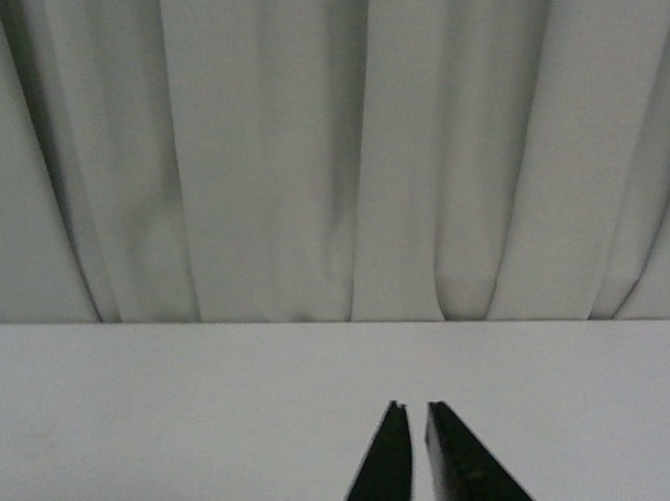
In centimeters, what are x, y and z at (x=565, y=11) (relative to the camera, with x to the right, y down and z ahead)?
(14.9, -15.5, 39.0)

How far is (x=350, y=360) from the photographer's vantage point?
0.52 metres

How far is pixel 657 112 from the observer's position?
17.58 inches

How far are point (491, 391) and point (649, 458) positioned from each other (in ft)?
0.40

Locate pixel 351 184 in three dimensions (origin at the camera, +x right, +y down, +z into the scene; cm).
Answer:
(1.3, -5.3, 48.3)

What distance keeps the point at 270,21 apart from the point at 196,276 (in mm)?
232

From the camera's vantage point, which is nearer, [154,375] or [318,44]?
[318,44]

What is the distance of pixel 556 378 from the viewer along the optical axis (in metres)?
0.49

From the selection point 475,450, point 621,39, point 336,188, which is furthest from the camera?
point 336,188

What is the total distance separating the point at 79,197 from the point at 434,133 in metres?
0.29

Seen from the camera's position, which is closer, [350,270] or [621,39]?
[621,39]

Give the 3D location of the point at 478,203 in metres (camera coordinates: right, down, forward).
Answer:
(0.117, -0.038, 0.490)

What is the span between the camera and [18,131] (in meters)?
0.46

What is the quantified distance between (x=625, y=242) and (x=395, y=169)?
218 mm

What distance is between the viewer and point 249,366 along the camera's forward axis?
52.2 centimetres

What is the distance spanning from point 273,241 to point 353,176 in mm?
90

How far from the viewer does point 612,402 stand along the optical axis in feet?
1.53

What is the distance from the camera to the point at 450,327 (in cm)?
56.1

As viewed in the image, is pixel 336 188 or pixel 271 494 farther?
pixel 336 188

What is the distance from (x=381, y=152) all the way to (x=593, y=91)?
6.01 inches

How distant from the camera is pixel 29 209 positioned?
0.50 m

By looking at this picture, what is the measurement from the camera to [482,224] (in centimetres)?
50.1

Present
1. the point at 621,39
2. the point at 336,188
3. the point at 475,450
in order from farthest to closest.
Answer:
the point at 336,188 > the point at 621,39 > the point at 475,450
